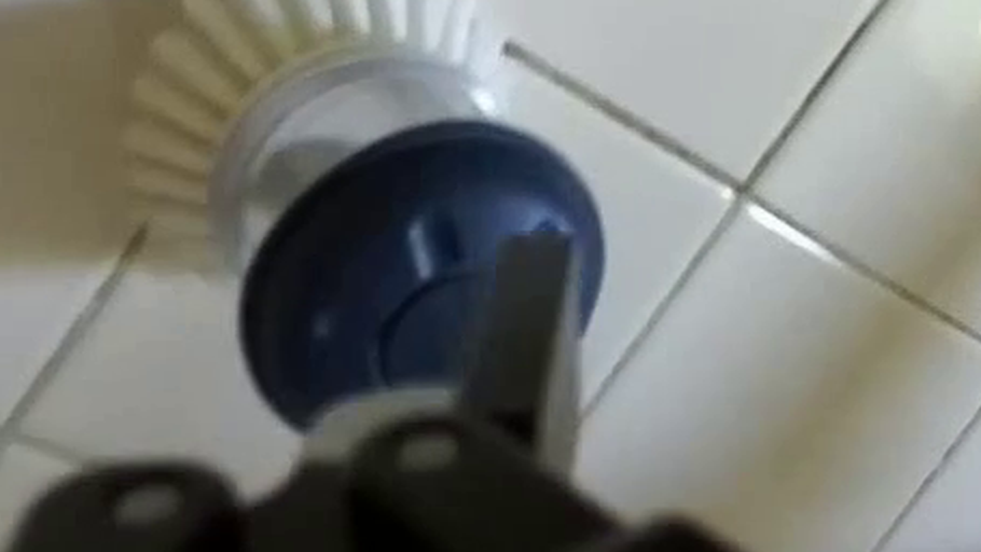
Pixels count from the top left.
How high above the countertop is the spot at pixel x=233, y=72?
roughly 1.6 centimeters
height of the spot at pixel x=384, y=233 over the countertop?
roughly 7.6 centimeters
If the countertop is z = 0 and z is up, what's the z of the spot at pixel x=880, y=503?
roughly 0.0 centimeters
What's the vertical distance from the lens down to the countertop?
roughly 27.4 centimeters
